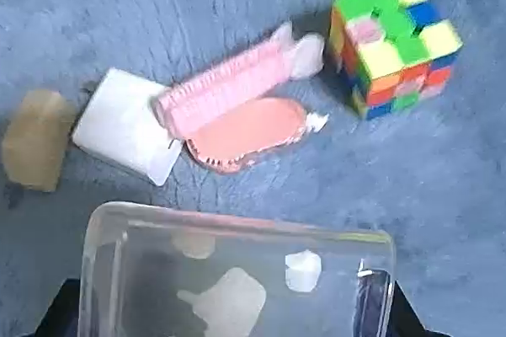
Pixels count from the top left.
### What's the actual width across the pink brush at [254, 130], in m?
The pink brush at [254, 130]: about 0.030 meters.

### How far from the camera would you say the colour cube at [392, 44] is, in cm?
About 26.0 centimeters.

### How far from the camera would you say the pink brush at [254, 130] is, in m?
About 0.295 meters from the camera.

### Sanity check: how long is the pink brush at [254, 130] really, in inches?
2.7 inches end to end.

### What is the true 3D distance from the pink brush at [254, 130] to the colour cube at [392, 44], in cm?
My estimate is 9.1 centimeters.

